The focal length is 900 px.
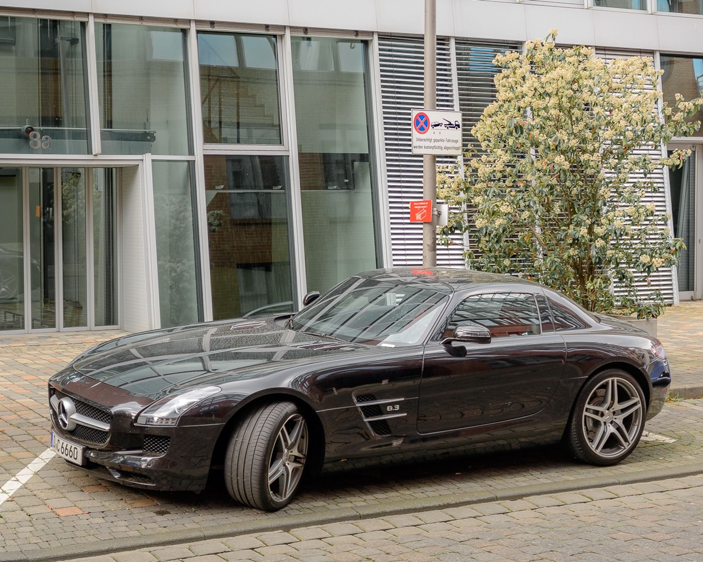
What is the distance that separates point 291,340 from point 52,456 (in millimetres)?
1886

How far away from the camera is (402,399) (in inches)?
230

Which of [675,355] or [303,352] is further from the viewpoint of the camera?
[675,355]

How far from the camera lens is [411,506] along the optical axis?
564 centimetres

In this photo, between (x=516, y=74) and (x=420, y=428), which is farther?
(x=516, y=74)

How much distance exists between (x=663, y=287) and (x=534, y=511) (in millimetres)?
12831

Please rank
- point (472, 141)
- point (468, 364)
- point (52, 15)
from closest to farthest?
point (468, 364) < point (52, 15) < point (472, 141)

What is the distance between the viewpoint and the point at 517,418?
6375 millimetres

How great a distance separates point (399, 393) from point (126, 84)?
8835 millimetres

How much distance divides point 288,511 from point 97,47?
9372mm

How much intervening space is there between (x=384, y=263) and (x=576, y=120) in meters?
4.94

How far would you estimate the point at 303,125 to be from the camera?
14148 millimetres

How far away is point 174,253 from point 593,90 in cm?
628

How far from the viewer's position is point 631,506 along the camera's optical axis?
229 inches

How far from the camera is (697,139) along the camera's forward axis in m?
18.4

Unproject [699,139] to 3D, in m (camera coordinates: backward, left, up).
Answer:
(-18.47, -7.12, 2.89)

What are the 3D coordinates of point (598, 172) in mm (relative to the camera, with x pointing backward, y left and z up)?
(-10305, -2823, 1234)

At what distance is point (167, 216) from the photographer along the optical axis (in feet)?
43.2

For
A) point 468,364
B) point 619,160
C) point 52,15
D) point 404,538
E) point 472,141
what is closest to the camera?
point 404,538

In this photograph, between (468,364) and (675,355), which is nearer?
(468,364)

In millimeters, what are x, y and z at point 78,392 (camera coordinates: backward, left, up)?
(-5613, 1695, -696)

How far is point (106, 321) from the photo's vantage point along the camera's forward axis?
547 inches

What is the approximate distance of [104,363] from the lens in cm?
600
